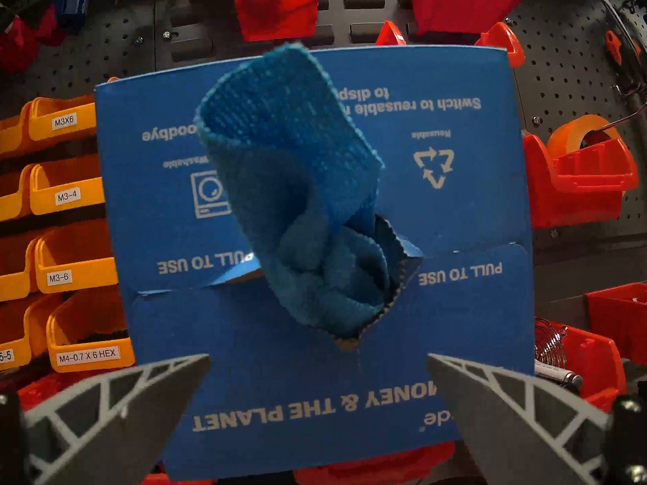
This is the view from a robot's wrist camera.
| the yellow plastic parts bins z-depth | 282 millimetres |
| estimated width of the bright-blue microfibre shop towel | 45 millimetres |
